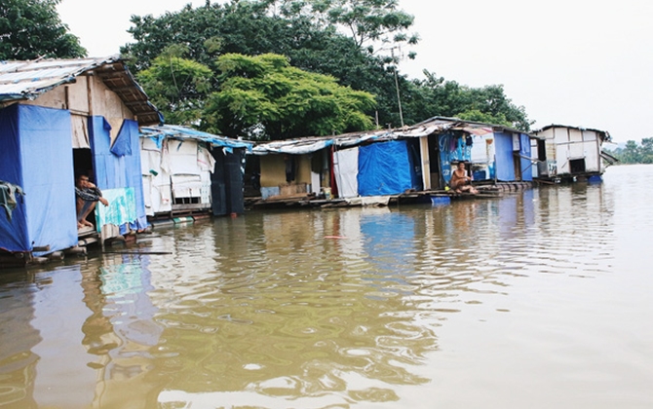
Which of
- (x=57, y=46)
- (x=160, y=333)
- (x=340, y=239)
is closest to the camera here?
(x=160, y=333)

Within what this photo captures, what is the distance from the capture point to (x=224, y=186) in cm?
2036

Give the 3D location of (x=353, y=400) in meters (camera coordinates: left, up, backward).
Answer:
(-0.15, -1.13, -3.03)

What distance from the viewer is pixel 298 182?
2491 cm

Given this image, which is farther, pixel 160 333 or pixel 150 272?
pixel 150 272

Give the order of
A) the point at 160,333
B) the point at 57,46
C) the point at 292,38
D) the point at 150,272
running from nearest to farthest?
the point at 160,333 < the point at 150,272 < the point at 57,46 < the point at 292,38

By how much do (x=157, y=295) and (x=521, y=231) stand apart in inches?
268

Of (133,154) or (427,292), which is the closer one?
(427,292)

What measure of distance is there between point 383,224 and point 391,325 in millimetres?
8828

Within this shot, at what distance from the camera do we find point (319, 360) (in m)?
3.68

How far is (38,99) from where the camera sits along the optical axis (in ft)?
29.3

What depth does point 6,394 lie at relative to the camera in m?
3.40

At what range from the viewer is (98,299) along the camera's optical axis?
5.99 metres

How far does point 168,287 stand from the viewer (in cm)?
640

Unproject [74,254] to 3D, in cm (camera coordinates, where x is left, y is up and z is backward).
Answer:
(458, -91, -960)

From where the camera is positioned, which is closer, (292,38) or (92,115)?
(92,115)

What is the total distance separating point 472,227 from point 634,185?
1782 centimetres

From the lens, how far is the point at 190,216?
1825 centimetres

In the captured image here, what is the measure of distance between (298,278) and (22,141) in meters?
5.20

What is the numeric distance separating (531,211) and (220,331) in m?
11.3

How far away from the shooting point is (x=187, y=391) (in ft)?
10.8

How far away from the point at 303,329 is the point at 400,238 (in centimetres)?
588

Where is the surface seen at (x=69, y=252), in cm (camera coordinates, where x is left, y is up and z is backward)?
(464, -87, -955)
